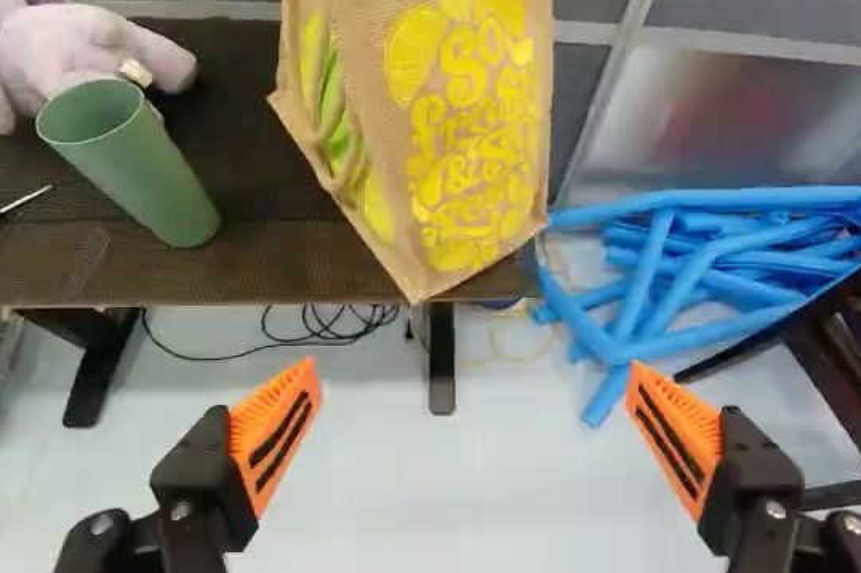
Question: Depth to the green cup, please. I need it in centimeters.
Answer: The camera is 35.7 cm from the green cup.

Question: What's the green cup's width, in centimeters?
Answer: 8.5 cm or so.

